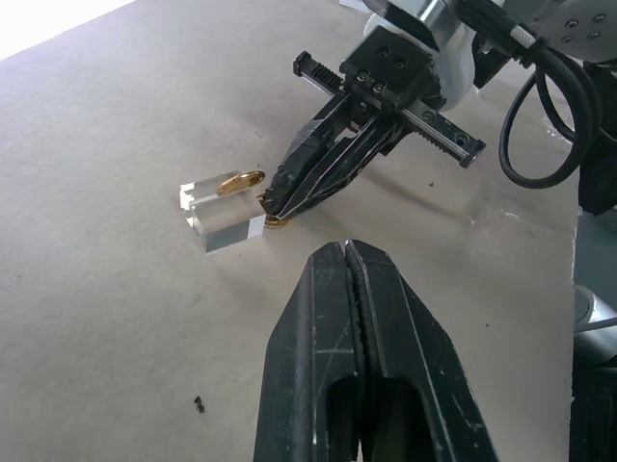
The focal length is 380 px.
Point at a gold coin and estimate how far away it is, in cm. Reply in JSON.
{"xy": [243, 182], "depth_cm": 17.5}
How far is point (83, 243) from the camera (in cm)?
16.1
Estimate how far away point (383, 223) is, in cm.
20.6
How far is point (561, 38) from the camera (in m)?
0.182
